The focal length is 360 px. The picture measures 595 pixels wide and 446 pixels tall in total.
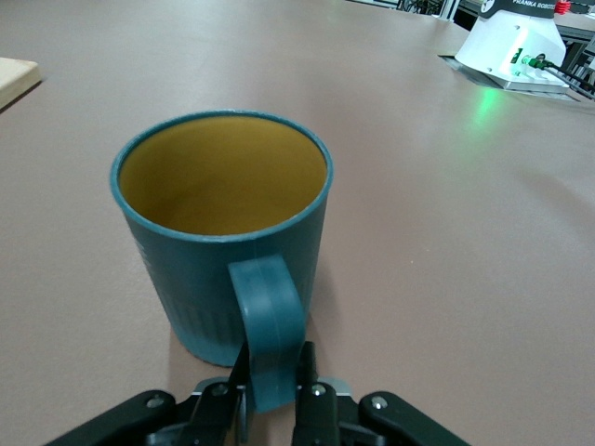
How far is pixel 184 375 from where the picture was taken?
16.4 cm

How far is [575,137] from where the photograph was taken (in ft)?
1.701

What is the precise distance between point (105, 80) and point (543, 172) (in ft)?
1.679

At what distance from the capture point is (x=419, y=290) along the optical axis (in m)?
0.230

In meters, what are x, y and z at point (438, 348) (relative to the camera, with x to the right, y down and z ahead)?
(0.076, 0.067, 0.197)

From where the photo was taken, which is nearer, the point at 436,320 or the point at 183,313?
the point at 183,313

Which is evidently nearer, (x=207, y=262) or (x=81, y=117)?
(x=207, y=262)

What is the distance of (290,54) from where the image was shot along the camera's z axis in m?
0.617

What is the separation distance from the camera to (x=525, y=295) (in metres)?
0.241

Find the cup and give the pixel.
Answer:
(223, 232)

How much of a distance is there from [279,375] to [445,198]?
0.257 meters

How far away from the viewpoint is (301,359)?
0.467ft

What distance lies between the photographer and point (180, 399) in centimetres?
15.6

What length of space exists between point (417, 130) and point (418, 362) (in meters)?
0.325

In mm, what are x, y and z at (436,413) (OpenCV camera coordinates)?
(64, 88, 168)

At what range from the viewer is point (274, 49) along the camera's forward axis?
24.75 inches

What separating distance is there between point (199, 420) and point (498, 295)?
0.212 meters

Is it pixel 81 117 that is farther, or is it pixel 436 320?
pixel 81 117
